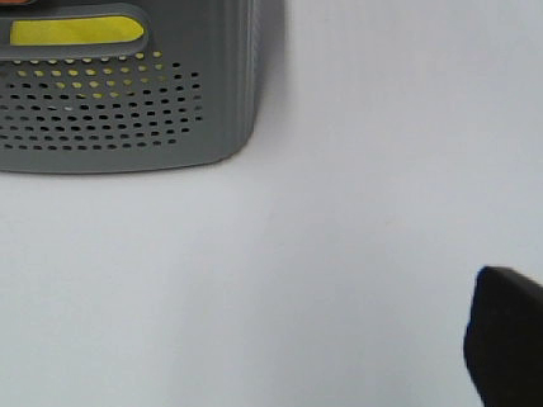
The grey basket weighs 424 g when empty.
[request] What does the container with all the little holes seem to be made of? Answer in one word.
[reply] Plastic
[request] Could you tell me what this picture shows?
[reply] A grey perforated basket with something yellow inside sits on a plain pale surface, with a dark shape poking in at the right edge.
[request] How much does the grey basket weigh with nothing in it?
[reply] The grey basket weighs 424 g when empty.
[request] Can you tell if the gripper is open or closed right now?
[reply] Can't tell from this view
[request] How far does the camera sit from the grey basket @ (95, 109)?
[reply] 0.354 meters
